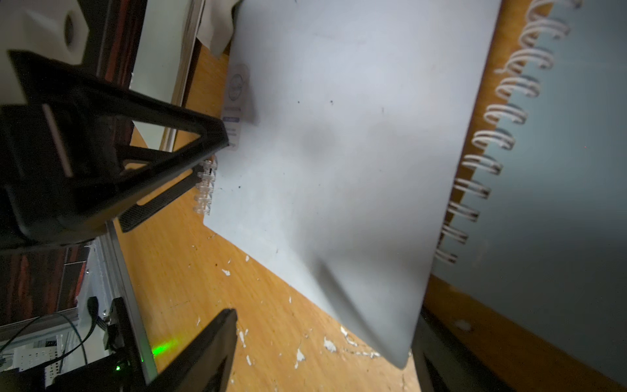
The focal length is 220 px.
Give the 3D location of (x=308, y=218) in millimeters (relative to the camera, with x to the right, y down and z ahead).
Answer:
(-4, 13, 126)

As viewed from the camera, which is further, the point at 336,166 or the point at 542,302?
the point at 336,166

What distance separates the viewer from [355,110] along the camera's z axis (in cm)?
10.7

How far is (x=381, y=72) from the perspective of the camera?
0.328 ft

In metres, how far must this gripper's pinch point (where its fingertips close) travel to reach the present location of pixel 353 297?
0.024

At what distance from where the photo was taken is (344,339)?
0.113 m

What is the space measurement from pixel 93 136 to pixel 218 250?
11.2 centimetres

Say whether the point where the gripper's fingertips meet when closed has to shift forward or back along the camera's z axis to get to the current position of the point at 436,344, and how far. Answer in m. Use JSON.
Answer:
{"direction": "back", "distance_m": 0.022}

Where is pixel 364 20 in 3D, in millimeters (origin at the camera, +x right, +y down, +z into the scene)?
(23, -78, 106)

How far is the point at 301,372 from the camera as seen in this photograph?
0.129m

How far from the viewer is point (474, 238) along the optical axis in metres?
0.083

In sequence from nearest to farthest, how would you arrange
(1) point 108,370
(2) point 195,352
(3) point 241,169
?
(2) point 195,352 < (3) point 241,169 < (1) point 108,370

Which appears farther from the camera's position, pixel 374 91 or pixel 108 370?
pixel 108 370

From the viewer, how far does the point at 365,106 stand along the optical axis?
105mm

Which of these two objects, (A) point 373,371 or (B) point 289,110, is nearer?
(A) point 373,371

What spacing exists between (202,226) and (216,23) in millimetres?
166

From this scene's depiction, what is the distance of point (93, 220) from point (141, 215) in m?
0.074

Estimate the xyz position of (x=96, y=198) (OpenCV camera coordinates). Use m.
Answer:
(-0.093, 0.002, 0.092)

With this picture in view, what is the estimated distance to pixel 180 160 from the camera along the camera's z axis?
0.119 meters

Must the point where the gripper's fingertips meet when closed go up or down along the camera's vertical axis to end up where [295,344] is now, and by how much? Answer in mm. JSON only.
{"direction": "down", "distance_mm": 34}

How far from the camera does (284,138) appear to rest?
136 millimetres

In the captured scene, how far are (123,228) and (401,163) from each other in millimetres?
194

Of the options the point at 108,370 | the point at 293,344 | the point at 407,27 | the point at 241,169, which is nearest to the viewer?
the point at 407,27

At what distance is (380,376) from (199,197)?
18.8 cm

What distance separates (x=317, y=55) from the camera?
12.1cm

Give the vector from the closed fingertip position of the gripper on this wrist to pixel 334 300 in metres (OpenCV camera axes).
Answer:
(0.009, 0.002, 0.023)
